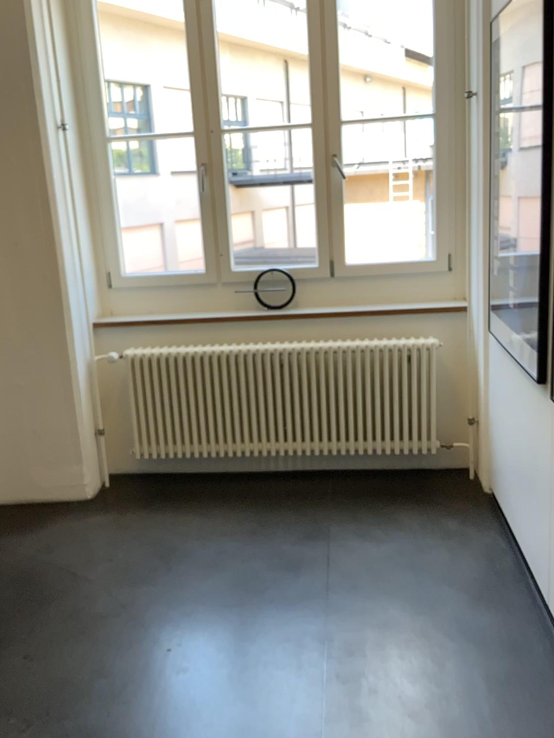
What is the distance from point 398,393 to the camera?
4.04m

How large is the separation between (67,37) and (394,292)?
211 cm

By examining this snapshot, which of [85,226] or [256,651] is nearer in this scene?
[256,651]

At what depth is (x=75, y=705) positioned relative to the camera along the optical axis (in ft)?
7.91

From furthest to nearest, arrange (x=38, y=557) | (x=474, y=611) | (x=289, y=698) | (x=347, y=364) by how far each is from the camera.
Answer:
(x=347, y=364) → (x=38, y=557) → (x=474, y=611) → (x=289, y=698)

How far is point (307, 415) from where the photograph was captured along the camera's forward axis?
160 inches

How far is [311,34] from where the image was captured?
12.8 feet

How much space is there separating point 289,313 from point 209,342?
0.45m

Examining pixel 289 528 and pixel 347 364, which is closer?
pixel 289 528

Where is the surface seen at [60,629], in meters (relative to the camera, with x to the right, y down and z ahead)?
(-0.79, 0.95, 2.82)

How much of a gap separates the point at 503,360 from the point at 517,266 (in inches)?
20.0

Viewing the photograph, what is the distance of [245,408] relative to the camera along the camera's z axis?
4064mm

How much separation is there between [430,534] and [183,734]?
154 centimetres

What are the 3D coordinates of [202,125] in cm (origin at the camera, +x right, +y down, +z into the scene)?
(-39, -126, 399)

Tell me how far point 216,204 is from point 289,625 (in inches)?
89.0

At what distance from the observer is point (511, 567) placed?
313 cm

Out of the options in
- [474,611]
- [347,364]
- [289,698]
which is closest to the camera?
[289,698]

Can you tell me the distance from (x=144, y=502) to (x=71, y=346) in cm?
88

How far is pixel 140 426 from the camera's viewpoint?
4.15 m

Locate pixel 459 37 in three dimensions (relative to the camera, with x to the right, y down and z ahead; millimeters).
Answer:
(884, -1600, 3742)

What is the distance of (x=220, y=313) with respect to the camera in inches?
163

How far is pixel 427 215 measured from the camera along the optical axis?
409 centimetres

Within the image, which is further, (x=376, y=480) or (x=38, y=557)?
(x=376, y=480)
